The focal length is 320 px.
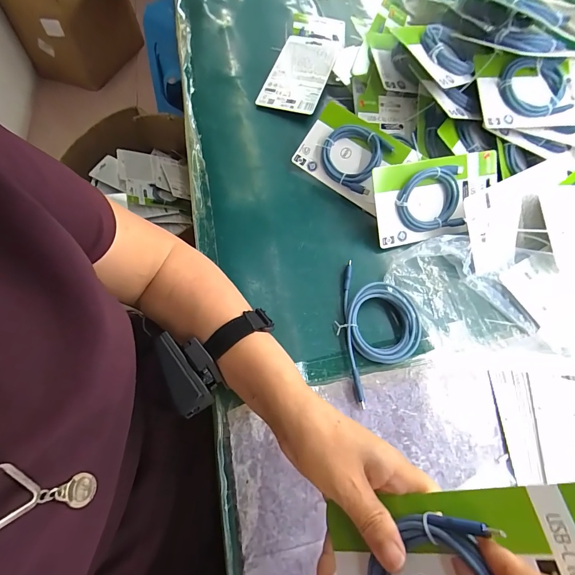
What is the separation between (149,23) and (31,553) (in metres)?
1.343

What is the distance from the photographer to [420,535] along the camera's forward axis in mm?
197

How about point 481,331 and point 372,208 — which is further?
point 372,208

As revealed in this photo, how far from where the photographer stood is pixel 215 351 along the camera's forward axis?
0.279m

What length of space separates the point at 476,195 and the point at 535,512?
0.320 meters

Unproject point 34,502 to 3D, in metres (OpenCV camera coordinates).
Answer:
(-0.134, 0.114, 0.170)

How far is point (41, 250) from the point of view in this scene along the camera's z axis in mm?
166

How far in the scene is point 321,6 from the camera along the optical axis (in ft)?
2.527

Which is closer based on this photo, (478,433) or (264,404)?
(264,404)

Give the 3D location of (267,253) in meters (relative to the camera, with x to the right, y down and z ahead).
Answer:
(-0.026, -0.044, 0.412)

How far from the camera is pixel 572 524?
0.170m

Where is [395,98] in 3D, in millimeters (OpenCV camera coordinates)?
(161, -281, 478)

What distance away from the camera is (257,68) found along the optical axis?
0.644 metres

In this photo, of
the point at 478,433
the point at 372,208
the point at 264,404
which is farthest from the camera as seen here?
the point at 372,208

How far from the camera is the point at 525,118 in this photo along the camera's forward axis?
0.406 meters

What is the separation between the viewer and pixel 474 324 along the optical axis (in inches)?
14.79

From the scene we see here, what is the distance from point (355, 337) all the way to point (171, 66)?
4.046 feet

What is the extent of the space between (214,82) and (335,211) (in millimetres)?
357

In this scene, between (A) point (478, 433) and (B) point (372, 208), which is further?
(B) point (372, 208)

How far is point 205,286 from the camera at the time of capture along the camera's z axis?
1.003ft

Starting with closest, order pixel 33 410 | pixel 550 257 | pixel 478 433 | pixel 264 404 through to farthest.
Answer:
pixel 33 410 < pixel 264 404 < pixel 478 433 < pixel 550 257

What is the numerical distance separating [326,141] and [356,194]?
8.6 centimetres

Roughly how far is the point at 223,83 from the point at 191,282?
0.455 meters
